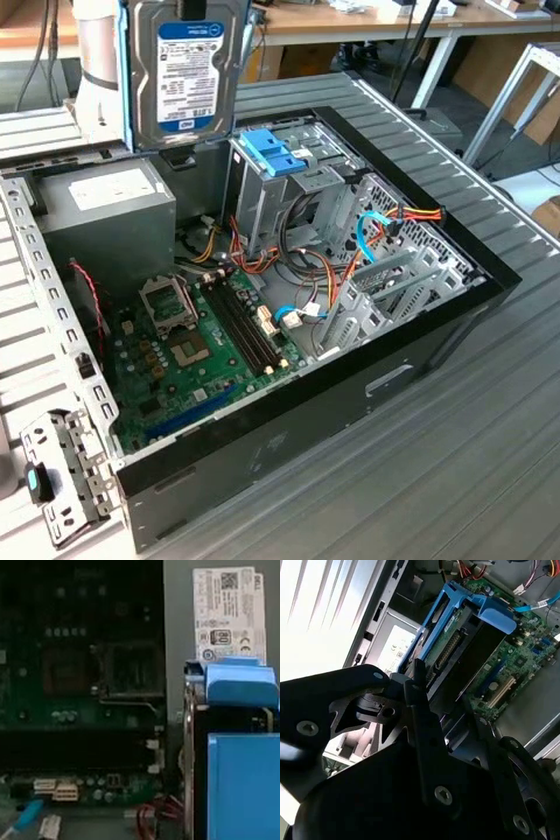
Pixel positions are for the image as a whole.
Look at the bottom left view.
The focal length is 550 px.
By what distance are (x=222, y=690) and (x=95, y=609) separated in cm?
35.9

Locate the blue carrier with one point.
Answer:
(250,761)

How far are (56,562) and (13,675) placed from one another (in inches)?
4.10

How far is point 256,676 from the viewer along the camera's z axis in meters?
0.128

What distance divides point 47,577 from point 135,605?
0.262 feet

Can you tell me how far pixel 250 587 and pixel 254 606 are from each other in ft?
0.040

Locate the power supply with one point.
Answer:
[229,613]

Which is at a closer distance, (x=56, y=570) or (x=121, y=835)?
(x=56, y=570)

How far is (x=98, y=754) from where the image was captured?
0.486 m

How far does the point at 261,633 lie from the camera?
0.327 metres

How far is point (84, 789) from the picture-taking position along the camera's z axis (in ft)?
1.620

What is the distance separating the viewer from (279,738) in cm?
11.9

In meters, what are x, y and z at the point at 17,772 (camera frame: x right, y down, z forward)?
(-0.103, 0.060, 0.495)

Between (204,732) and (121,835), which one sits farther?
(121,835)

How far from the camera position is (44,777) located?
1.628 ft

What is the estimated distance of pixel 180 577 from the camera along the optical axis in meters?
0.329

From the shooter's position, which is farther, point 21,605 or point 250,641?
point 21,605

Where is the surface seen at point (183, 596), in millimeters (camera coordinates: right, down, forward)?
(26, -63, 330)

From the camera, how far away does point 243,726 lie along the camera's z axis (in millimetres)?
127
